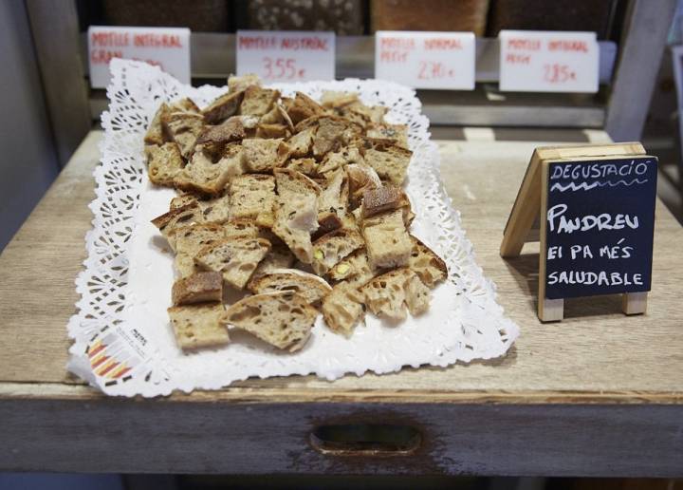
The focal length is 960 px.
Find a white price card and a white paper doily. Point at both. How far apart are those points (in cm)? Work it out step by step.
White price card: pixel (139, 49), depth ≈ 92.4 cm
White paper doily: pixel (144, 268), depth ≈ 74.1 cm
Difference across the image ≈ 21.0 cm
Depth difference = 92.4 - 74.1 = 18.3 cm
Distance = sqrt(difference across the image^2 + depth difference^2) = sqrt(21.0^2 + 18.3^2) = 27.9 cm
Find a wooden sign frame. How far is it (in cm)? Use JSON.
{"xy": [538, 209], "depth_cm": 75.0}
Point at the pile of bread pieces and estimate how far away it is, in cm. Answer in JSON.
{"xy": [286, 215], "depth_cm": 74.4}
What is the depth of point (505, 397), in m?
0.661
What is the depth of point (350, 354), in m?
0.677
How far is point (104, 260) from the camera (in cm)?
74.6
